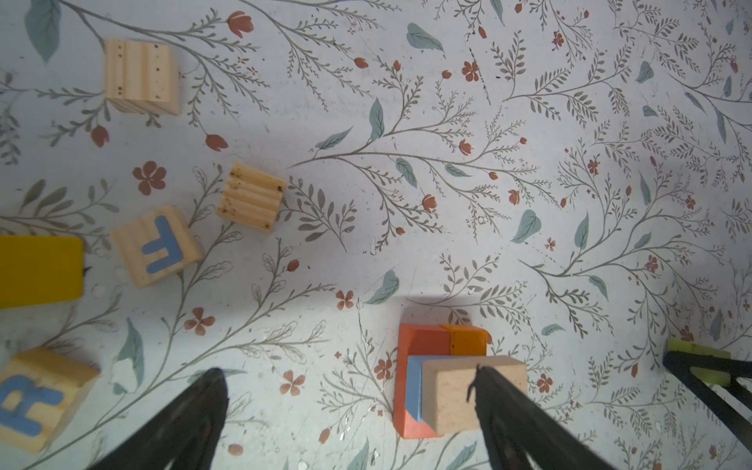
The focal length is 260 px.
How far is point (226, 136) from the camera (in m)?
0.160
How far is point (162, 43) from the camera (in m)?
0.155
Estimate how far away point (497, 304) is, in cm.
20.0
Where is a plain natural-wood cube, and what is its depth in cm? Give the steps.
Location: (252, 194)
Edges: (225, 188), (278, 208)
Size in pixels = √((278 − 225)² + (208 − 188)²) = 57 px
Actual size ≈ 3.0 cm
Distance = focal length × actual size / size in pixels = 260 × 3.0 / 57 = 13.7 cm
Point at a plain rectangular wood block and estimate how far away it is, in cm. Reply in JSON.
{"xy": [447, 413], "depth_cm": 13.2}
